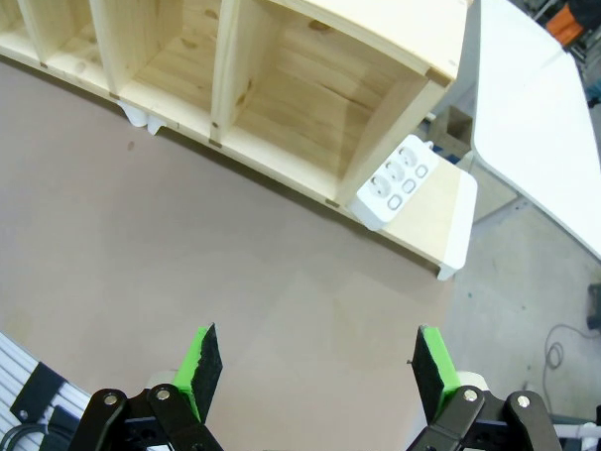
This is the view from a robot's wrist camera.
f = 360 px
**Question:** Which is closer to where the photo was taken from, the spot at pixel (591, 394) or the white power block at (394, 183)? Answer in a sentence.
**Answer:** The white power block at (394, 183) is in front.

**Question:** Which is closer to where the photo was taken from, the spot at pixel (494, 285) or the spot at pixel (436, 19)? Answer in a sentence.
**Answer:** The spot at pixel (436, 19) is in front.

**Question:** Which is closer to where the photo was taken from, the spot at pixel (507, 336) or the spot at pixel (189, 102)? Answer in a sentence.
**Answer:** The spot at pixel (189, 102) is in front.

